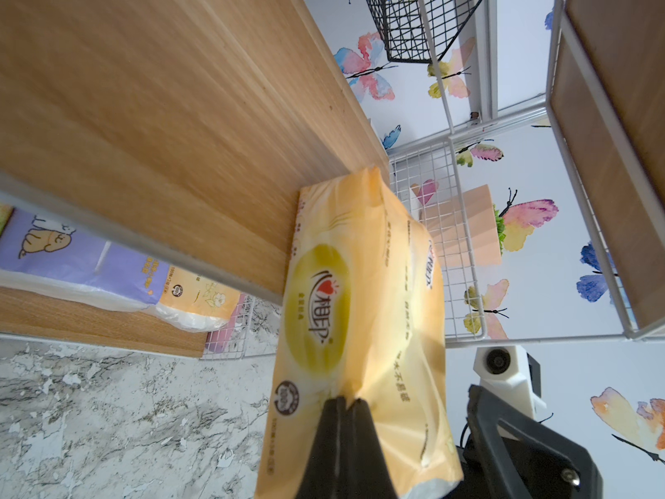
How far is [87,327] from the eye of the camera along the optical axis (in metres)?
0.251

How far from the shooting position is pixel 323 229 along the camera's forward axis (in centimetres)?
11.5

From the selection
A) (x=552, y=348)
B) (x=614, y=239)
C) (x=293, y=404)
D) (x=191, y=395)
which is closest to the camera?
(x=293, y=404)

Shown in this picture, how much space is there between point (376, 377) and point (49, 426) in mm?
297

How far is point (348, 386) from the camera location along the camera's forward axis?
0.273 feet

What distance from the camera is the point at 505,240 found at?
56.9cm

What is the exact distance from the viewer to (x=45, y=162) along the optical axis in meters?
0.065

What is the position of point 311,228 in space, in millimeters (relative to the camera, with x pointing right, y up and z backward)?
(-9, 8, -120)

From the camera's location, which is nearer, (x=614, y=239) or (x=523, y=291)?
(x=614, y=239)

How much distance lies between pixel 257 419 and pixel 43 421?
9.67 inches

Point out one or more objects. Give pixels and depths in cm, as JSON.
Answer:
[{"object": "orange pack", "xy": [354, 302], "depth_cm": 9.6}, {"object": "shelf", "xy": [133, 130], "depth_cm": 8.2}]

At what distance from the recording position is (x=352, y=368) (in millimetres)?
86

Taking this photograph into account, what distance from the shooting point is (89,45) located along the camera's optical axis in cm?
7.6

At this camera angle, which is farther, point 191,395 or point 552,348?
point 552,348

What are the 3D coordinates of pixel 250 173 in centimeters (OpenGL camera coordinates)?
(-3.4, 3.0, -11.8)

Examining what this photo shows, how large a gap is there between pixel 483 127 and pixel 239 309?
60.2cm

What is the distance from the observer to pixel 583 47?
173 millimetres

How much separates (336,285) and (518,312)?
56.7 cm
